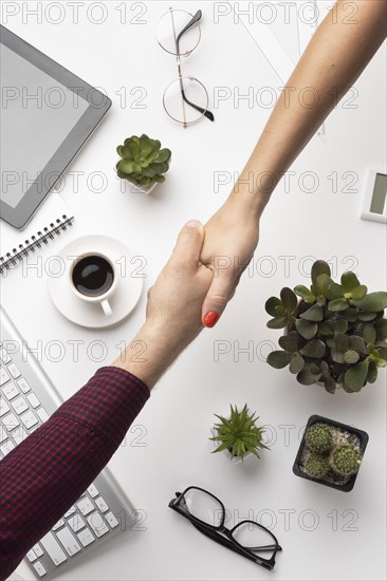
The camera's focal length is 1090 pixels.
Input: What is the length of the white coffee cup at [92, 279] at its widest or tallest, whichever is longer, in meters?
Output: about 0.083 m
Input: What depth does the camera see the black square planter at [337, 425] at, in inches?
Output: about 50.9 in
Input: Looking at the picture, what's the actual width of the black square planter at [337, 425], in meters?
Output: about 0.075 m
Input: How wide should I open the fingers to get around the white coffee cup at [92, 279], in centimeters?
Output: about 5.7 cm
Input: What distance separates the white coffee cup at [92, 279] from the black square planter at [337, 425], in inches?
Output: about 13.5 in
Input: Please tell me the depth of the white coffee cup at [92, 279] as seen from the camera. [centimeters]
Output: about 132.7 cm
